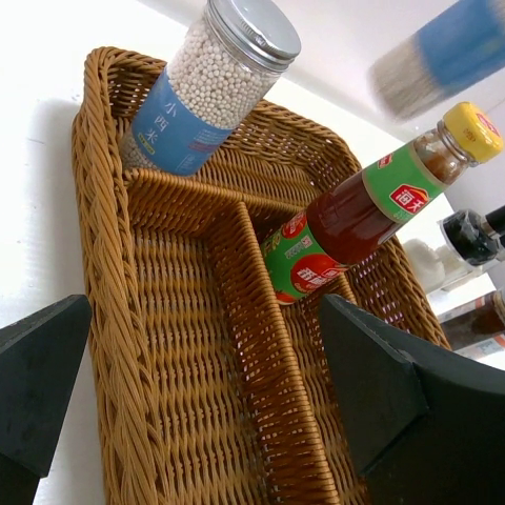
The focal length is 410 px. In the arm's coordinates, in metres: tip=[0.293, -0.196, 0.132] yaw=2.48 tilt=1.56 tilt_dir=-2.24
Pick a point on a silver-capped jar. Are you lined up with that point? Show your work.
Silver-capped jar: pixel (236, 52)
Going straight down, the gripper lands at: (133, 361)
Offset right in the picture ≈ 0.000 m
Offset up in the picture ≈ 0.143 m
Picture right, in the arm's axes = (cos(yaw), sin(yaw)) = (cos(2.48), sin(2.48)) = (-0.789, 0.614)
Picture up, in the arm's axes = (-sin(yaw), cos(yaw)) = (-0.614, -0.789)
Move = offset right × picture right + offset up × picture up = 0.000 × (-0.789, 0.614) + 0.143 × (-0.614, -0.789) = (-0.088, -0.113) m
Goal = tip + move = (0.293, -0.196) + (-0.088, -0.113) = (0.205, -0.309) m
Length of the move = √((-0.088)² + (-0.113)²) = 0.143 m
Lined up (within 0.02 m)? 0.143 ≥ 0.02, so no
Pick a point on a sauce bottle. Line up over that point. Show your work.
Sauce bottle: pixel (357, 215)
Going straight down, the gripper lands at: (133, 361)
Offset right in the picture ≈ 0.104 m
Offset up in the picture ≈ 0.095 m
Picture right, in the arm's axes = (cos(yaw), sin(yaw)) = (cos(2.48), sin(2.48)) = (-0.789, 0.614)
Picture up, in the arm's axes = (-sin(yaw), cos(yaw)) = (-0.614, -0.789)
Move = offset right × picture right + offset up × picture up = 0.104 × (-0.789, 0.614) + 0.095 × (-0.614, -0.789) = (-0.140, -0.011) m
Goal = tip + move = (0.293, -0.196) + (-0.140, -0.011) = (0.153, -0.207) m
Length of the move = √((-0.140)² + (-0.011)²) = 0.140 m
Lined up already (within 0.02 m)? 0.140 ≥ 0.02, so no
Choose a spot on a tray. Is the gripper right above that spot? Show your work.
Tray: pixel (217, 402)
Going straight down, the gripper lands at: (133, 361)
Offset right in the picture ≈ 0.079 m
Offset up in the picture ≈ 0.011 m, after correcting for the viewing angle (in raw pixels, the point is below the landing spot)
Picture right, in the arm's axes = (cos(yaw), sin(yaw)) = (cos(2.48), sin(2.48)) = (-0.789, 0.614)
Picture up, in the arm's axes = (-sin(yaw), cos(yaw)) = (-0.614, -0.789)
Move = offset right × picture right + offset up × picture up = 0.079 × (-0.789, 0.614) + 0.011 × (-0.614, -0.789) = (-0.069, 0.040) m
Goal = tip + move = (0.293, -0.196) + (-0.069, 0.040) = (0.224, -0.156) m
Length of the move = √((-0.069)² + 0.040²) = 0.080 m
Lined up (within 0.02 m)? 0.080 ≥ 0.02, so no
